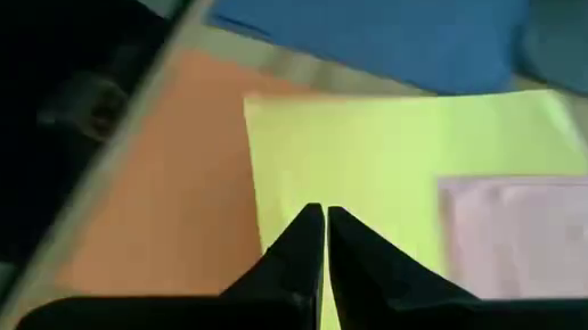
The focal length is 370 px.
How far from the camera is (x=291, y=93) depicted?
1.159ft

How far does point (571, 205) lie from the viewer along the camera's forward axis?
12.30 inches

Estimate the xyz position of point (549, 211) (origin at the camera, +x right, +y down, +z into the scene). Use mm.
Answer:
(217, 39, 311)

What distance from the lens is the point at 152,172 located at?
327mm

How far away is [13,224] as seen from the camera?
0.311 metres

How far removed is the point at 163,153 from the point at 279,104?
0.116 m

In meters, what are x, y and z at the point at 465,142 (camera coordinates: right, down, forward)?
(0.155, -0.020, 0.333)

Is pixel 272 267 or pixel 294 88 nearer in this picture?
pixel 272 267

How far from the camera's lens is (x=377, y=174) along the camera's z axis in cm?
32.3

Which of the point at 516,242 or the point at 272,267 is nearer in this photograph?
the point at 272,267

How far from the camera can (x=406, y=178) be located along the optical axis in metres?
0.322

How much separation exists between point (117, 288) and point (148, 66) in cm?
21.0

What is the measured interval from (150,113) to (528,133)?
0.352m

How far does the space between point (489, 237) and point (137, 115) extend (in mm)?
331

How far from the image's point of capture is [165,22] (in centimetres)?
38.4

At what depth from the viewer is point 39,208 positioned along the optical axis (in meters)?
0.316

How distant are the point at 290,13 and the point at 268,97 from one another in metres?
0.105

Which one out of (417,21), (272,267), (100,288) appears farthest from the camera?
(417,21)

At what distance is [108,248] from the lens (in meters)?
0.305

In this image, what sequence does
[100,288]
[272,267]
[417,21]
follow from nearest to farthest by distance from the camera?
[272,267]
[100,288]
[417,21]

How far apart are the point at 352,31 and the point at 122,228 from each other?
289 millimetres

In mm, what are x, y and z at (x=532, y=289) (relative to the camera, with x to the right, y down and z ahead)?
(189, 99, 292)
